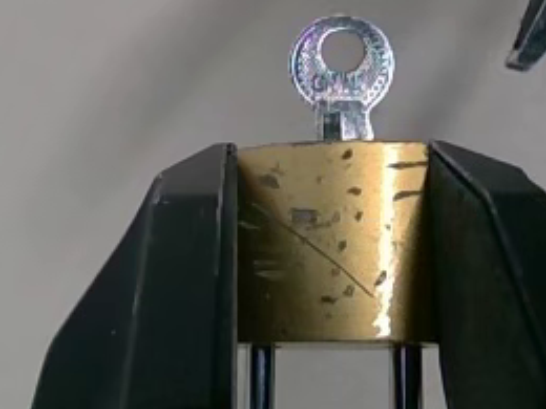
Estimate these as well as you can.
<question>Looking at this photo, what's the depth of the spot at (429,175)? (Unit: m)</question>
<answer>About 0.099 m.</answer>
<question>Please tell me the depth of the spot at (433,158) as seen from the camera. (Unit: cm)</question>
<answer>About 9.8 cm.</answer>
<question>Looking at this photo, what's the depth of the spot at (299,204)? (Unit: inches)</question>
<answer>About 3.8 in.</answer>
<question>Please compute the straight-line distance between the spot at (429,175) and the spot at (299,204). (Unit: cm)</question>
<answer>About 1.6 cm.</answer>
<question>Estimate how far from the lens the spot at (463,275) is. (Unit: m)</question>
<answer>About 0.086 m.</answer>
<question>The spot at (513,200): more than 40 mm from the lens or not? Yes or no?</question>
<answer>Yes.</answer>
